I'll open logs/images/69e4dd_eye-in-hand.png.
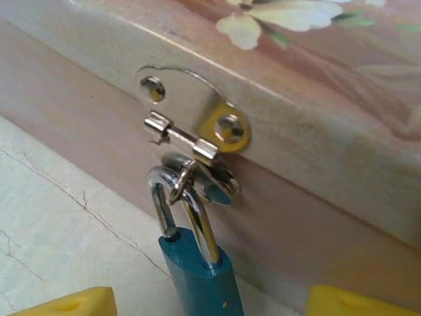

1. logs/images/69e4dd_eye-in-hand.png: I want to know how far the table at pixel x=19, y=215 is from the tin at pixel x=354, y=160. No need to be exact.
Looks like 5 inches.
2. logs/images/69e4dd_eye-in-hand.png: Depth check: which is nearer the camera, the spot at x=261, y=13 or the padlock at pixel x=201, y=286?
That would be the spot at x=261, y=13.
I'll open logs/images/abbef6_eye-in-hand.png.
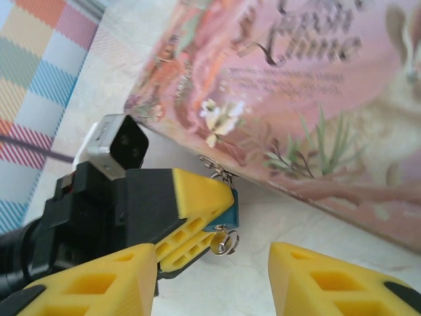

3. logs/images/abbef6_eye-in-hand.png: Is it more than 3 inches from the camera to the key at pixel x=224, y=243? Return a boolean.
true
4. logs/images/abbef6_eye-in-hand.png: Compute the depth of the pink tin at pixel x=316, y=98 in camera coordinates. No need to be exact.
Around 5 inches.
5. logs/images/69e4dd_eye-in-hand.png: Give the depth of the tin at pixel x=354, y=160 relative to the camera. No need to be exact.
Approximately 2 inches.
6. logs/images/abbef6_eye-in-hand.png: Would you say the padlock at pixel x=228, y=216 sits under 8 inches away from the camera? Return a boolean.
true
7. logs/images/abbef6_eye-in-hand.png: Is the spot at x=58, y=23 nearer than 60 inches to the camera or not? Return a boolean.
true
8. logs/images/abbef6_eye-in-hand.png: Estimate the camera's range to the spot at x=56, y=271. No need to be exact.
It's roughly 5 inches from the lens.
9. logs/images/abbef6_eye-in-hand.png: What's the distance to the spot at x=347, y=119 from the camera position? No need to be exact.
Approximately 4 inches.
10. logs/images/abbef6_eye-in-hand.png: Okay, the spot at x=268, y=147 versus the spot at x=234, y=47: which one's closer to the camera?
The spot at x=268, y=147 is closer.
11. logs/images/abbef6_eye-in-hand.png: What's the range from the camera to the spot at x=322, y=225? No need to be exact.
I'd estimate 7 inches.
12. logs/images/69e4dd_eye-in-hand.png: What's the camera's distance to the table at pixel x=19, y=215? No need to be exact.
5 inches.
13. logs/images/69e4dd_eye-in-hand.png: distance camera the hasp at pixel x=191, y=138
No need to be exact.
Looks like 3 inches.
